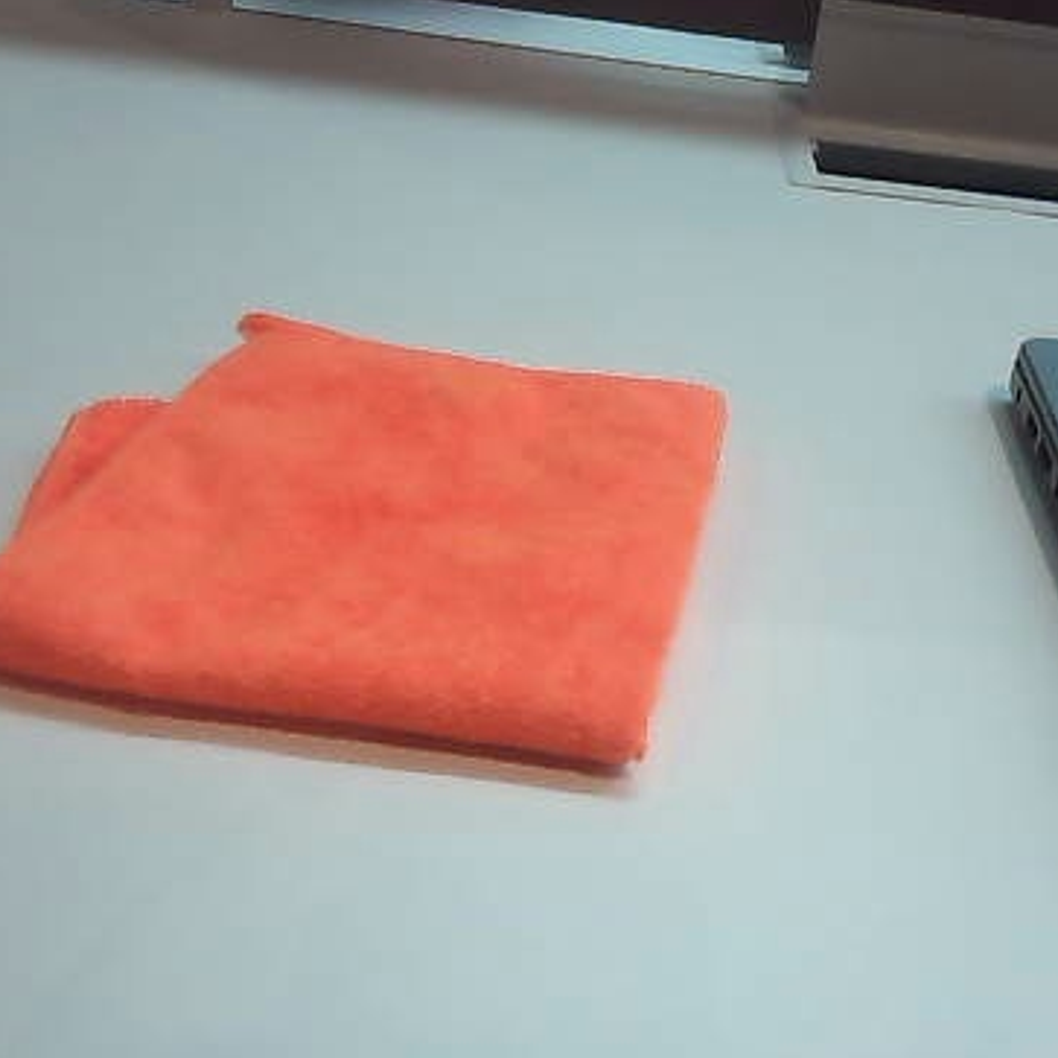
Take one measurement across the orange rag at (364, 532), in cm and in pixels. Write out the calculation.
True span ≈ 16.5 cm
Edge pixels: (39, 480), (687, 585)
Apparent span = sqrt((687 - 39)^2 + (585 - 480)^2) = 656 px
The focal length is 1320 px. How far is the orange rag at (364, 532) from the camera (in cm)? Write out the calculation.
Depth = focal length * true span / apparent span = 1320 * 16.5 / 656 = 33.2 cm
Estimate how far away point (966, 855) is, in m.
0.29
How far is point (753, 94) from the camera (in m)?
0.70
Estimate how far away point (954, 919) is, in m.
0.27
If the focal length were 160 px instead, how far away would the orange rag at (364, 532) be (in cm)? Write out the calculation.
Depth = focal length * true span / apparent span = 160 * 16.5 / 656 = 4.0 cm
